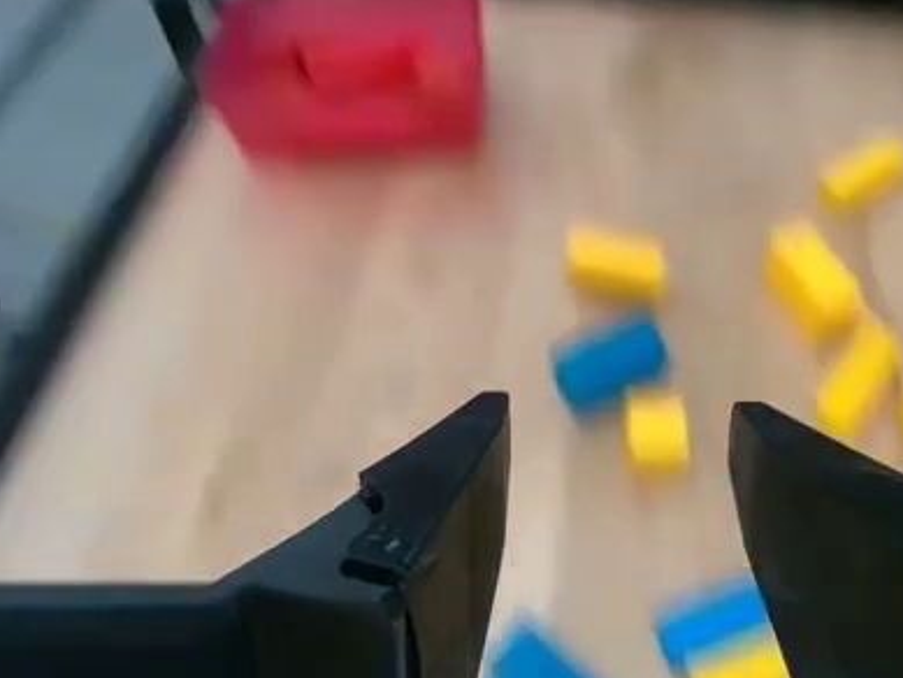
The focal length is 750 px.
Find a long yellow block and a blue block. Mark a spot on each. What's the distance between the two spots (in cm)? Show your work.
Long yellow block: pixel (813, 282), depth ≈ 45.1 cm
Blue block: pixel (616, 358), depth ≈ 41.8 cm
Difference across the image ≈ 12.8 cm
Depth difference = 45.1 − 41.8 = 3.3 cm
Distance = √(difference across the image² + depth difference²) = √(12.8² + 3.3²) = 13.2 cm
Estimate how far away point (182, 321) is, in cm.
45.9
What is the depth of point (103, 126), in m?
1.768
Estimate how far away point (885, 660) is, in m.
0.071
